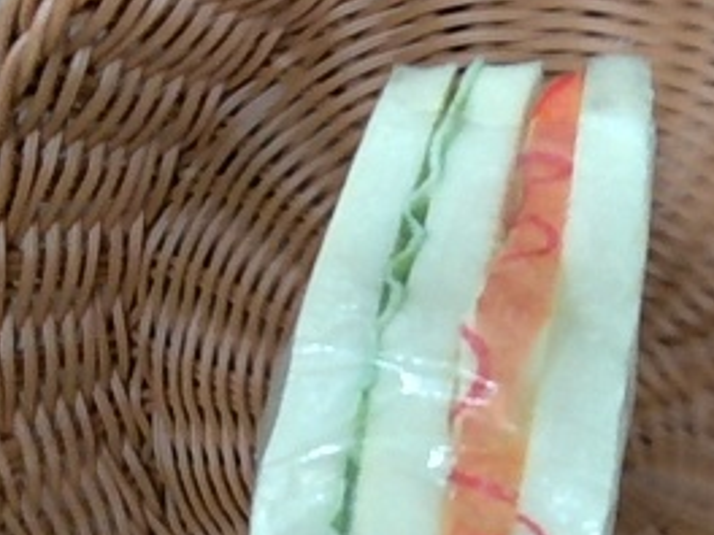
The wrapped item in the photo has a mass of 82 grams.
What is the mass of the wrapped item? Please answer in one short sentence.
The wrapped item has a mass of 82 grams.
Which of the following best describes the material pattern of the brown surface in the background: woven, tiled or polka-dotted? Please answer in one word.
Woven
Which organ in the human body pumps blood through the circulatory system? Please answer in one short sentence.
The heart pumps blood through the circulatory system.
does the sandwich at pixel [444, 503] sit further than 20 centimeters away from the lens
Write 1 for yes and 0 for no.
0
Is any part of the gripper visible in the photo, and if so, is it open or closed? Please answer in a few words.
No gripper is visible.
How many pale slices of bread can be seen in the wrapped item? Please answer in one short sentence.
There are three pale slices of bread.
